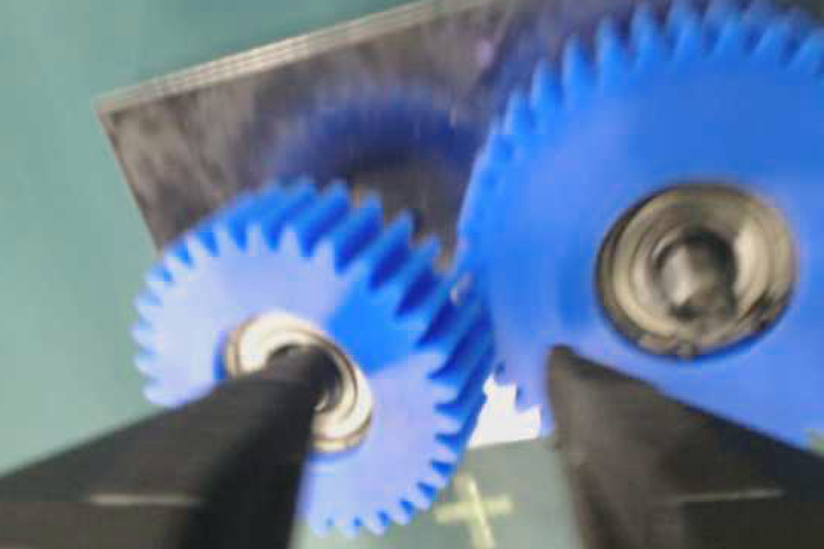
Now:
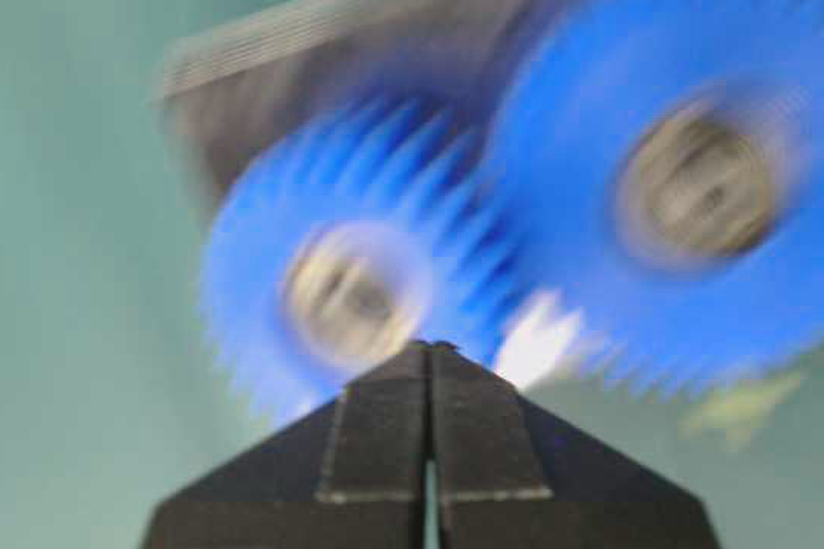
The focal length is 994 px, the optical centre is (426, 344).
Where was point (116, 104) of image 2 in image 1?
[63, 115]
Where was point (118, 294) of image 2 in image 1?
[65, 313]
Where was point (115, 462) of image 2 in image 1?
hidden
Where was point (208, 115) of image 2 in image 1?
[157, 142]
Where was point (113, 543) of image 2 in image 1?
out of view
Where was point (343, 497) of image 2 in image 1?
on the gripper
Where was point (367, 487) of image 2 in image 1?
on the gripper
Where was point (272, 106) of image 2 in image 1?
[227, 136]
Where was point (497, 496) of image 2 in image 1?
on the gripper
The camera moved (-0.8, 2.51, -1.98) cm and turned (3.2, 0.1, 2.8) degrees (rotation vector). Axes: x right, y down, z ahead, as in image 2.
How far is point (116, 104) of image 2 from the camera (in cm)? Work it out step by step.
Same point in image 1: (63, 115)
Lens distortion: small
Without the rotation = (63, 115) rotated by (-3.2, -0.1, -2.8) degrees = (56, 190)
Parallax in y = 190 − 104 = 86 px
Pixels from centre = 190 − 344 = -154 px
Depth = (focal length × move down − pixels from centre × move ahead) ÷ parallax = (994 × 2.51 − (-154) × (-1.98)) ÷ 86 = (2494.94 − 304.92) ÷ 86 = 2190.02 ÷ 86 = 25.5 cm
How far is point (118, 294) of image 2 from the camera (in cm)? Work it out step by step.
Same point in image 1: (65, 313)
Lens distortion: small
Without the rotation = (65, 313) rotated by (-3.2, -0.1, -2.8) degrees = (63, 386)
Parallax in y = 386 − 294 = 92 px
Pixels from centre = 386 − 344 = 42 px
Depth = (focal length × move down − pixels from centre × move ahead) ÷ parallax = (994 × 2.51 − 42 × (-1.98)) ÷ 92 = (2494.94 − (-83.16)) ÷ 92 = 2578.1 ÷ 92 = 28.0 cm
